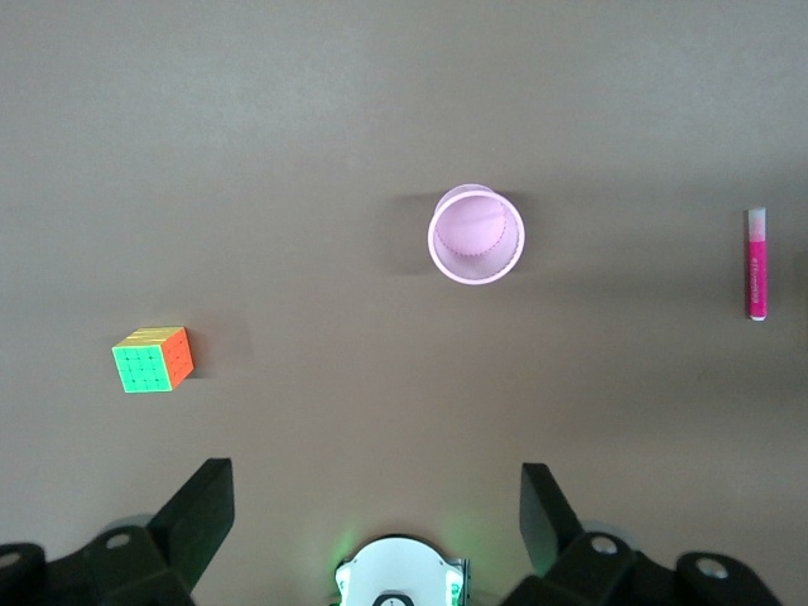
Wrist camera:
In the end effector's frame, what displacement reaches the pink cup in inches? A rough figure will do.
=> 3 right / 5 up / 16 forward
